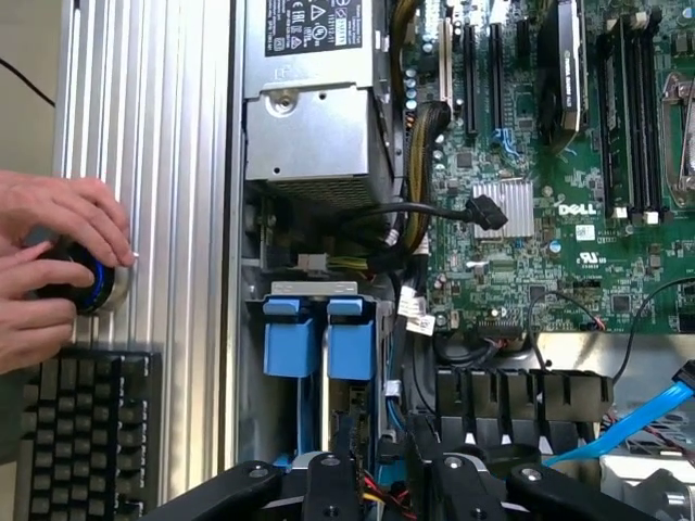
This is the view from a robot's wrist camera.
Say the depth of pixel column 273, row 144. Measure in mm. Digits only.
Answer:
215
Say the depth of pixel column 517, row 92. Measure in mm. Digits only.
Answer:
341
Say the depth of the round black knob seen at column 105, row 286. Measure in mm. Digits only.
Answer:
386
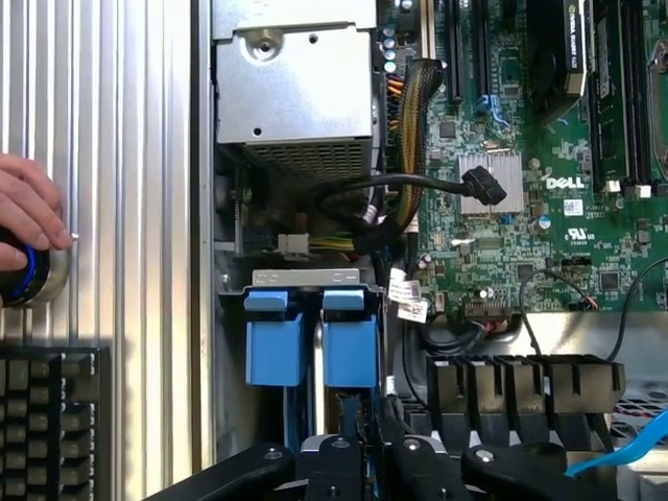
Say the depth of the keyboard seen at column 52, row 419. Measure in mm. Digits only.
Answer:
303
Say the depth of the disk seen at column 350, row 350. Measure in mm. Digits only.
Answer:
167
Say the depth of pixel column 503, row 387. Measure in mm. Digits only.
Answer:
221
